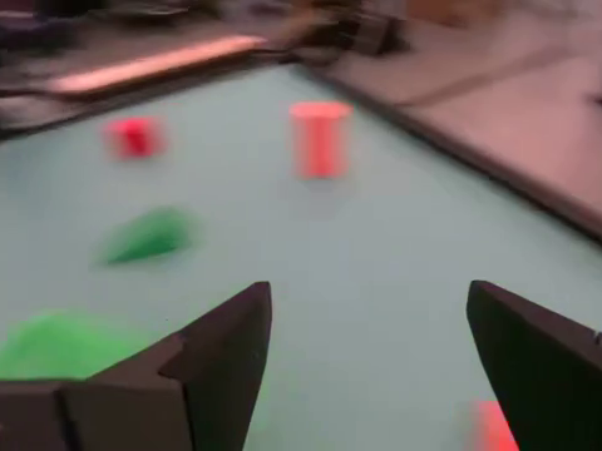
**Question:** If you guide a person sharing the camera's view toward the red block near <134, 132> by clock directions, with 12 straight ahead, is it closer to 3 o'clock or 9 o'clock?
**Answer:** 9 o'clock.

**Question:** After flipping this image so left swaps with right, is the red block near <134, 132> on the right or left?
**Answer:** Right.

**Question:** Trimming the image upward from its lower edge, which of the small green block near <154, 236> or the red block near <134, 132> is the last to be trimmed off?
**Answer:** The red block.

